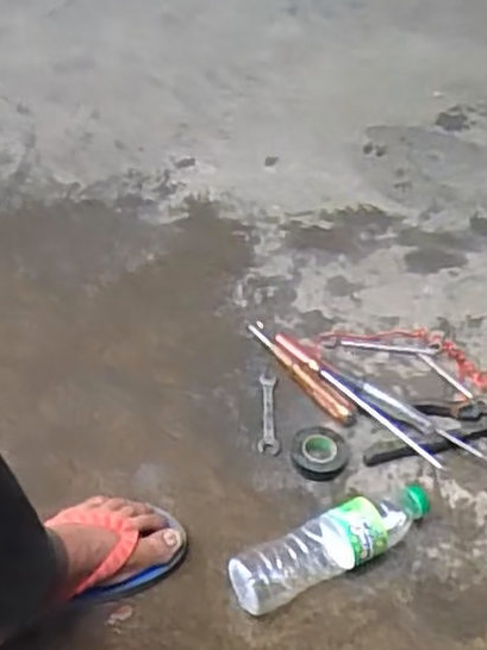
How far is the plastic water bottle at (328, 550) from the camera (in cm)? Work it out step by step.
Opposite edges: (234, 592), (429, 499)
Actual size parallel to the image plane ≈ 22.0 cm
Size in pixels = √((429 - 234)² + (592 - 499)²) = 216 px
Focal length ≈ 820 px
Distance from the camera = focal length · actual size / size in pixels = 820 · 22.0 / 216 = 83.5 cm
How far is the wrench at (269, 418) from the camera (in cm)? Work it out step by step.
Opposite edges: (268, 373), (268, 454)
Actual size parallel to the image plane ≈ 9.9 cm
Size in pixels = 454 - 373 = 81 px
Distance from the camera = focal length · actual size / size in pixels = 820 · 9.9 / 81 = 100.2 cm
